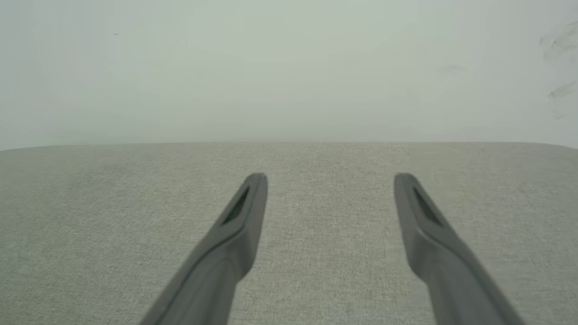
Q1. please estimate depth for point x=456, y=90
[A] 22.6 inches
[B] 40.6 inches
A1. A

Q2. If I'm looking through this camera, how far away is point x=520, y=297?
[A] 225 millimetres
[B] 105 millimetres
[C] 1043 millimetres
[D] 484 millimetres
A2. A

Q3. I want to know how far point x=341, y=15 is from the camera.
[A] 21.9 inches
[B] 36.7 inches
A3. A

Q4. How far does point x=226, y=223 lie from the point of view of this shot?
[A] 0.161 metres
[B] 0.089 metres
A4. B

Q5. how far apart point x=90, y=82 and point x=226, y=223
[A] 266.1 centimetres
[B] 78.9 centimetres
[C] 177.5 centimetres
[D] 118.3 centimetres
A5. B

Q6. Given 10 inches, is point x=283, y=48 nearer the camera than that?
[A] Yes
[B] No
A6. B

